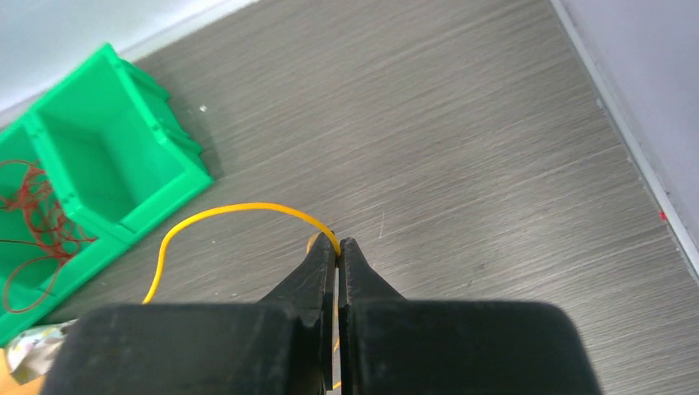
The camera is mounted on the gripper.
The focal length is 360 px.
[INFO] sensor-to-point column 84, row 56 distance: 480 mm
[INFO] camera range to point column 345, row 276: 99 mm
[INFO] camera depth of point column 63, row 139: 390 mm
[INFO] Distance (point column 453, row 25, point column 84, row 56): 482 mm
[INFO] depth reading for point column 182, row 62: 448 mm
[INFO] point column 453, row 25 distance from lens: 381 mm
